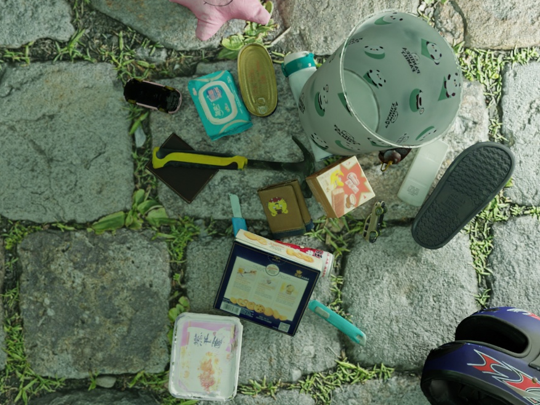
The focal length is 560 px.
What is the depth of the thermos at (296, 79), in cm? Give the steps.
Opposite edges: (295, 52), (317, 161)
Physical size parallel to the image plane ≈ 22.7 cm
Size in the image = √((317 - 295)² + (161 - 52)²) = 111 px
Depth = focal length · physical size / size in the image = 560 · 22.7 / 111 = 114.5 cm
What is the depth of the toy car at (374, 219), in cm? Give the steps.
Opposite edges: (381, 201), (369, 242)
Physical size parallel to the image plane ≈ 9.0 cm
Size in the image = √((381 - 369)² + (242 - 201)²) = 43 px
Depth = focal length · physical size / size in the image = 560 · 9.0 / 43 = 117.2 cm
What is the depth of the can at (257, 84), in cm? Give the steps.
Opposite edges: (251, 43), (263, 117)
Physical size parallel to the image plane ≈ 15.2 cm
Size in the image = √((263 - 251)² + (117 - 43)²) = 75 px
Depth = focal length · physical size / size in the image = 560 · 15.2 / 75 = 113.5 cm
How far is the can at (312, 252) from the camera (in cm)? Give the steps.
Opposite edges: (278, 240), (326, 276)
Physical size parallel to the image plane ≈ 12.4 cm
Size in the image = √((326 - 278)² + (276 - 240)²) = 60 px
Depth = focal length · physical size / size in the image = 560 · 12.4 / 60 = 115.7 cm
